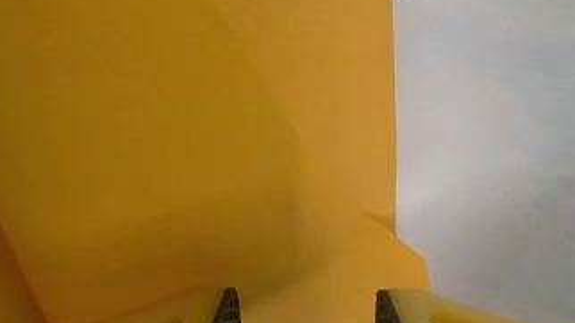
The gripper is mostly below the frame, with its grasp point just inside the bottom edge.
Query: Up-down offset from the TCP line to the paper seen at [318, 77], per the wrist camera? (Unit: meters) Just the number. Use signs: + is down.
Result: -0.027
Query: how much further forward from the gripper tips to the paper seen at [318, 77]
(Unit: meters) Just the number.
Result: 0.019
